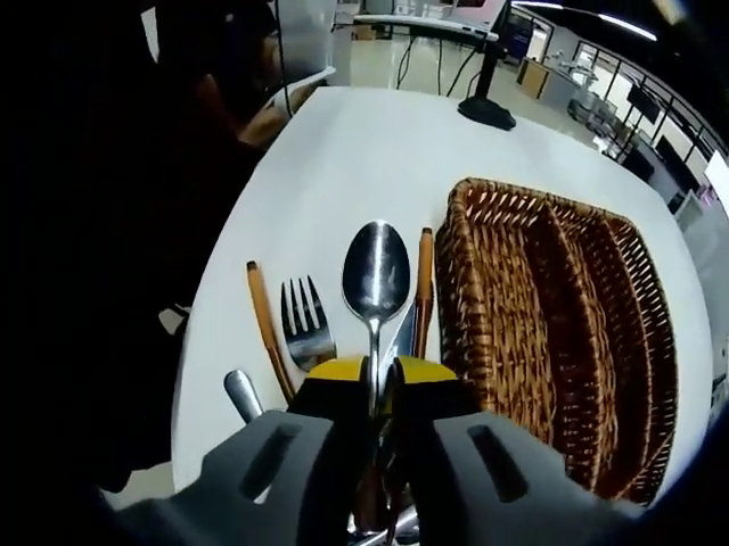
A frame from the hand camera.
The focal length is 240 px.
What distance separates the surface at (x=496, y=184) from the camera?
150 mm

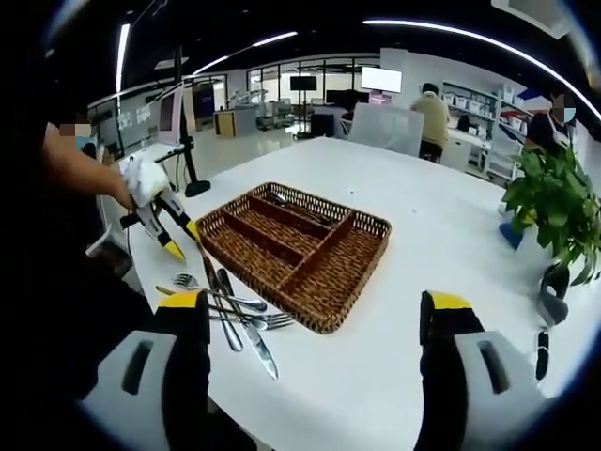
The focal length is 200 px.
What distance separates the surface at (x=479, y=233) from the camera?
418 mm

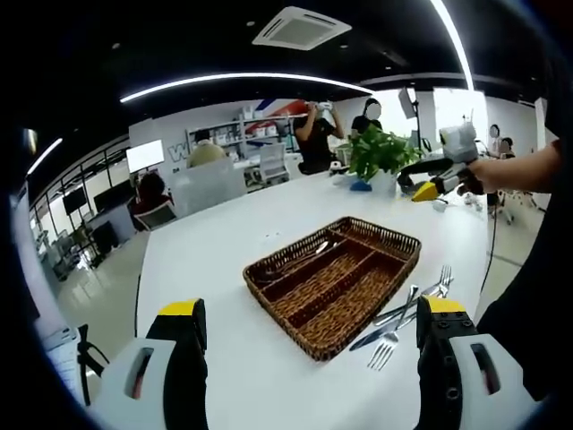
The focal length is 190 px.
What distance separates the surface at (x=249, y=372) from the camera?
209 mm

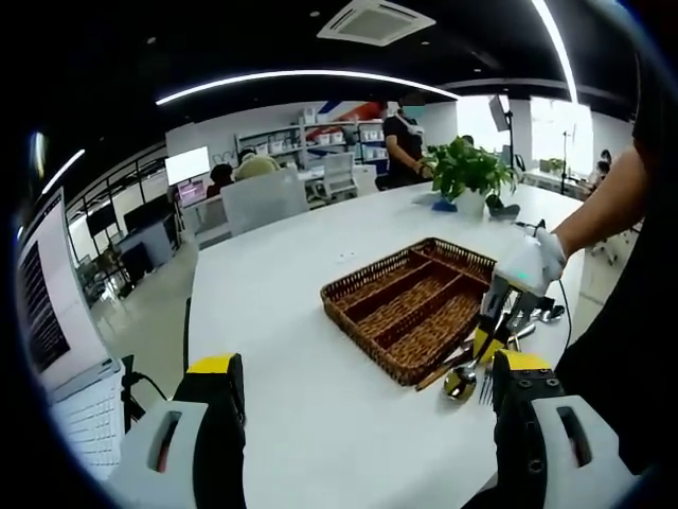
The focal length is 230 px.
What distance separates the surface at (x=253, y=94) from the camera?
3911 mm

